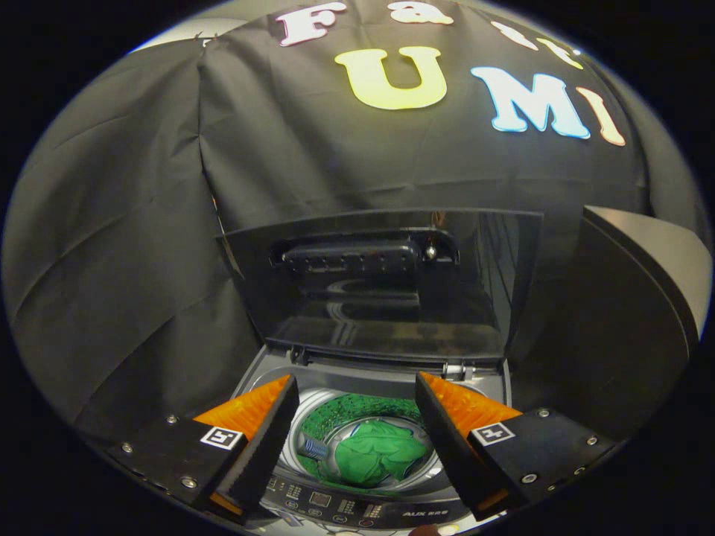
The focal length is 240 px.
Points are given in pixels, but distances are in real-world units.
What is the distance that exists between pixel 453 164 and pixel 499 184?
15.6cm

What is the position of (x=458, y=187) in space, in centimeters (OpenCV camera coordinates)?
(28.6, -26.5, 62.1)

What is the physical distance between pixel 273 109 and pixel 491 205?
72.0cm

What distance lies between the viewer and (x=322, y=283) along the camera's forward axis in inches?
10.93

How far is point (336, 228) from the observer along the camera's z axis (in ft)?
0.79

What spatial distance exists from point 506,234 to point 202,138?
0.83 m

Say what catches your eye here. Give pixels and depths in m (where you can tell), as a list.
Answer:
- grey top-loading washing machine (353, 510)
- dark translucent lid (383, 284): 0.253 m

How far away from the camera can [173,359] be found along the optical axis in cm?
50.1

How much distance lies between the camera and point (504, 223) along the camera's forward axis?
176 mm

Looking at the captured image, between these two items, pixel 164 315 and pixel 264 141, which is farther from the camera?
pixel 264 141

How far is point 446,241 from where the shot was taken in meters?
0.21

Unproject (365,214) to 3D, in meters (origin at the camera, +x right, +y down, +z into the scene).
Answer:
(0.007, -0.057, 0.222)

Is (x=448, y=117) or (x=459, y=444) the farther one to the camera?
(x=448, y=117)

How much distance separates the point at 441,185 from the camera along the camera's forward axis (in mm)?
625

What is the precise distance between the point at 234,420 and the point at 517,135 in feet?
2.86

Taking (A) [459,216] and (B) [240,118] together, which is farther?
(B) [240,118]

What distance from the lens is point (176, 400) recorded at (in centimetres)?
47.4

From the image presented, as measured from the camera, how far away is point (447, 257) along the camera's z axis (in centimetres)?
21.6
